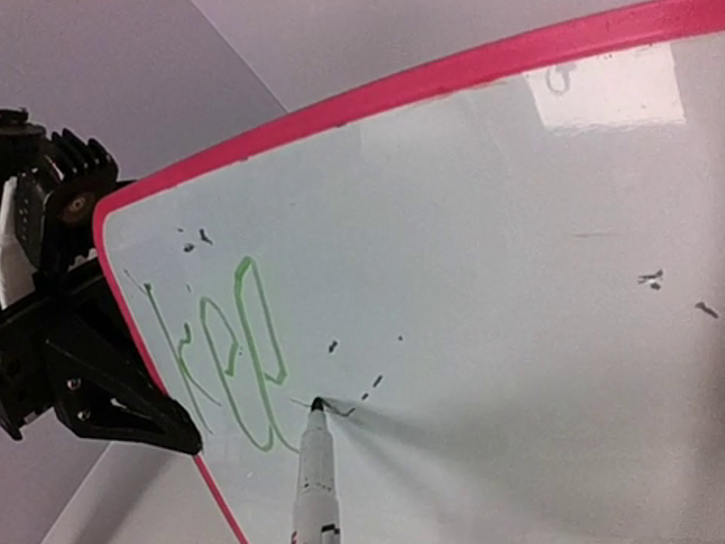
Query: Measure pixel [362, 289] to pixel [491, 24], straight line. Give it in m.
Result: 0.413 m
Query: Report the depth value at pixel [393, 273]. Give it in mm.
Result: 107 mm
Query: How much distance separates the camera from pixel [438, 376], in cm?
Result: 11.1 cm
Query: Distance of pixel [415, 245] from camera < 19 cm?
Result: Yes
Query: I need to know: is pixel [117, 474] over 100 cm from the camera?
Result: No
